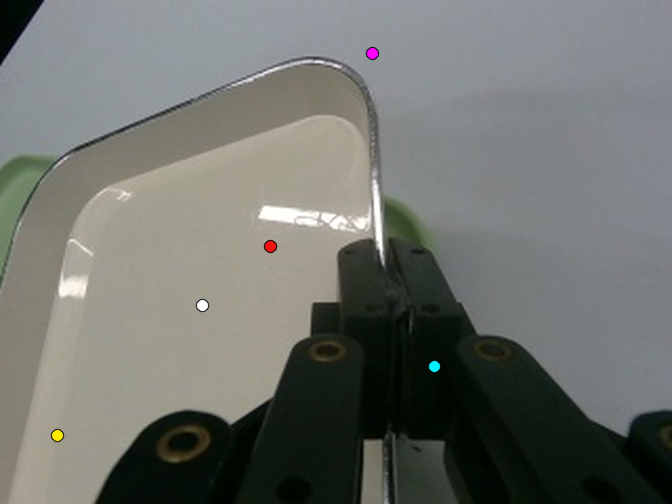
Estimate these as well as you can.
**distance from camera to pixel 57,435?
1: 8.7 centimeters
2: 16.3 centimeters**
2

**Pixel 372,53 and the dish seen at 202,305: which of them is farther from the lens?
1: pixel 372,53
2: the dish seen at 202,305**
1

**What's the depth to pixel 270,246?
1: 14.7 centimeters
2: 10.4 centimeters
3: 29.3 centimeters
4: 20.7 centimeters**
1

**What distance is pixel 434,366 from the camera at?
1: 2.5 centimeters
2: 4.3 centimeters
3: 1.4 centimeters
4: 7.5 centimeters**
4

